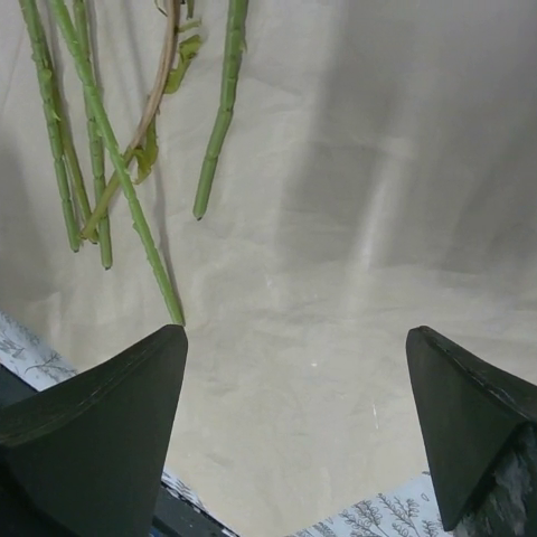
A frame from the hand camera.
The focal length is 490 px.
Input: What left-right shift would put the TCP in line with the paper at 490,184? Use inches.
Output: Right by 2.4 in.
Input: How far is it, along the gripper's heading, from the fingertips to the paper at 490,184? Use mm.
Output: About 37 mm.
